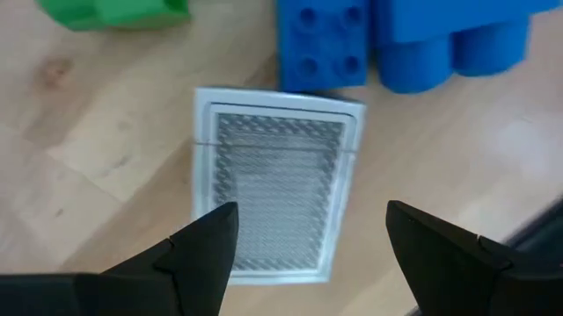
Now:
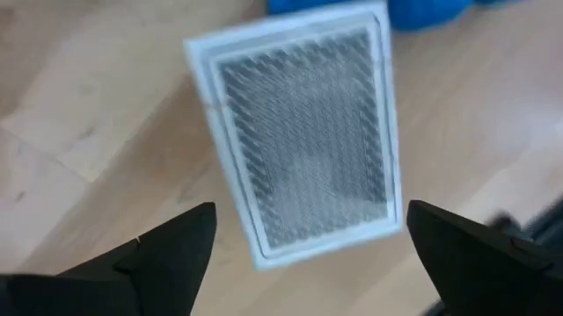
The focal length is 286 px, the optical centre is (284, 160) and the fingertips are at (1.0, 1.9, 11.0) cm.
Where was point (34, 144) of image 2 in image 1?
[76, 170]
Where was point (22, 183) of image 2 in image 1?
[61, 202]
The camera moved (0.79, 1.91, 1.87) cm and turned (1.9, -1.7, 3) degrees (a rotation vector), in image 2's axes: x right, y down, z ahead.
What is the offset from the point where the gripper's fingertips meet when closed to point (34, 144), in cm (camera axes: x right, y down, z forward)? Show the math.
Same point in image 1: (76, 170)
Lens distortion: small
Without the rotation = (76, 170) rotated by (-1.9, 1.7, -3) degrees = (89, 190)
Shift in x = 89 - 34 = 55 px
Pixels from centre = 89 - 284 = -195 px
Depth = (focal length * move right - pixels from centre * move ahead) / shift = (286 * 0.79 - (-195) * 1.87) / 55 = (225.94 - (-364.65)) / 55 = 590.59 / 55 = 10.7 cm
Right of the camera = (x - centre x) * depth / focal length = (34 - 284) * 10.7 / 286 = -9.4 cm
Down from the camera = (y - centre y) * depth / focal length = (144 - 160) * 10.7 / 286 = -0.6 cm
From the fingertips = (right, down, depth) - fingertips = (-9.4, -0.6, 10.7) - (1.0, 1.9, 11.0) = (-10.4, -2.5, -0.3) cm
Between the fingers? no
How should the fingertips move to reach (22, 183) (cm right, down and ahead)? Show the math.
Same point in image 1: (61, 202)
Lens distortion: small
Without the rotation = (61, 202) rotated by (-1.9, 1.7, -3) degrees = (76, 222)
Shift in x = 76 - 22 = 54 px
Pixels from centre = 76 - 284 = -208 px
Depth = (focal length * move right - pixels from centre * move ahead) / shift = (286 * 0.79 - (-208) * 1.87) / 54 = (225.94 - (-388.96)) / 54 = 614.9 / 54 = 11.4 cm
Right of the camera ≈ -10.6 cm
Down from the camera ≈ 0.9 cm
From the fingertips = (right, down, depth) - fingertips = (-10.6, 0.9, 11.4) - (1.0, 1.9, 11.0) = (-11.6, -1.0, 0.4) cm
Between the fingers? no
